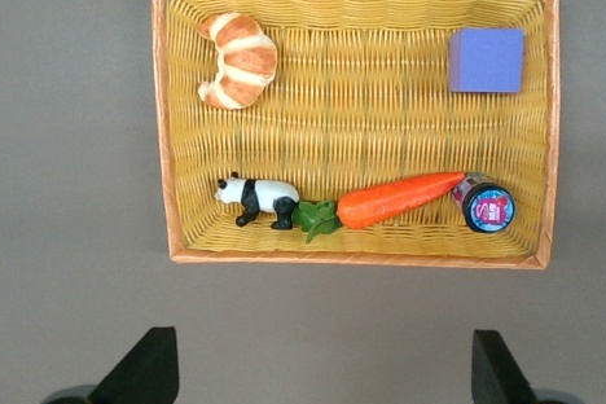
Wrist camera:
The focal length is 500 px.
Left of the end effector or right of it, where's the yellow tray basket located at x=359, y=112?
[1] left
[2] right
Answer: 2
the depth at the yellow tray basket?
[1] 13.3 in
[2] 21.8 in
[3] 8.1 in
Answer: 2
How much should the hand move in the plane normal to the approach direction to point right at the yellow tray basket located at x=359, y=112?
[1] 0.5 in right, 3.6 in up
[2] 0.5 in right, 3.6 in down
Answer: 1
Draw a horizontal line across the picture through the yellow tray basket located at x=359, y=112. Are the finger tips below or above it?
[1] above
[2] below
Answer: 2
